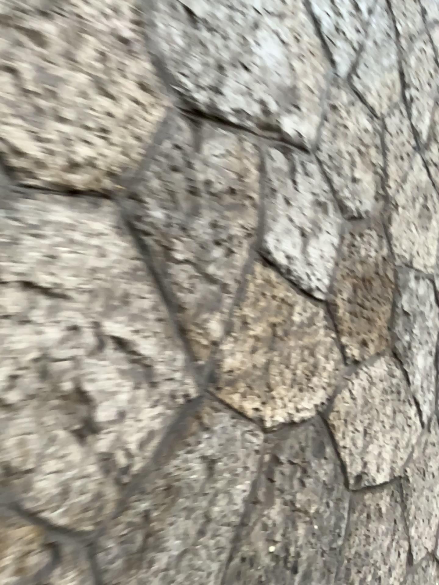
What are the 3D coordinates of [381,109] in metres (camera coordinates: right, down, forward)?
(0.49, -0.53, 1.48)

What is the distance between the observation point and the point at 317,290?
121cm

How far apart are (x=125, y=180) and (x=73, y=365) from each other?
302mm

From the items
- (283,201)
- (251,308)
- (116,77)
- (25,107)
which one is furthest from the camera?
(283,201)

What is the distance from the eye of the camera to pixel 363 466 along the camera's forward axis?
140 cm

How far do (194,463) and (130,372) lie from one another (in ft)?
0.76

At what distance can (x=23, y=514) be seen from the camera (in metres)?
0.66

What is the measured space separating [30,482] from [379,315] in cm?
108

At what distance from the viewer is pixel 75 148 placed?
720 mm

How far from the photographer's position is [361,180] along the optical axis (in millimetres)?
1376

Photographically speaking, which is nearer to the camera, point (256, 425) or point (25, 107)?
point (25, 107)

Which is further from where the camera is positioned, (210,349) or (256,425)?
(256,425)

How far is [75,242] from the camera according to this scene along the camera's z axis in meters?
0.73

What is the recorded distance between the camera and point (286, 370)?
3.62 feet

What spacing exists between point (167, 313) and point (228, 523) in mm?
454

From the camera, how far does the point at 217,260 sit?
37.0 inches

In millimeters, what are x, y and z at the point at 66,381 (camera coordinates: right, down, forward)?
(-221, 139, 712)

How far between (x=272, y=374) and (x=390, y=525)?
0.83 m

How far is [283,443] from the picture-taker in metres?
1.12

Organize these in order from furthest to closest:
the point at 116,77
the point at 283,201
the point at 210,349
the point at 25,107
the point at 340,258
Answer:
the point at 340,258 > the point at 283,201 > the point at 210,349 > the point at 116,77 > the point at 25,107

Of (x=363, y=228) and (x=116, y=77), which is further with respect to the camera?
(x=363, y=228)

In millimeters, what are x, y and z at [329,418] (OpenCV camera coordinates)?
(287, 342, 1270)

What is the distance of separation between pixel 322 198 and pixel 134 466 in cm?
78
